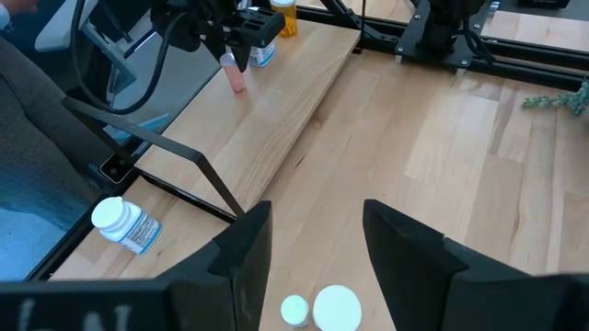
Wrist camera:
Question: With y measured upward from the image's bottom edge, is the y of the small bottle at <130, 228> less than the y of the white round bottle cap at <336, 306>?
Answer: no

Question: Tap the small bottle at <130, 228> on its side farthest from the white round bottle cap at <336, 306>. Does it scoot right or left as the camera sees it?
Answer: right

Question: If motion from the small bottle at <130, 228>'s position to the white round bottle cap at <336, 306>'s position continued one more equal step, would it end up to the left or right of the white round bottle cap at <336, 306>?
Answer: right

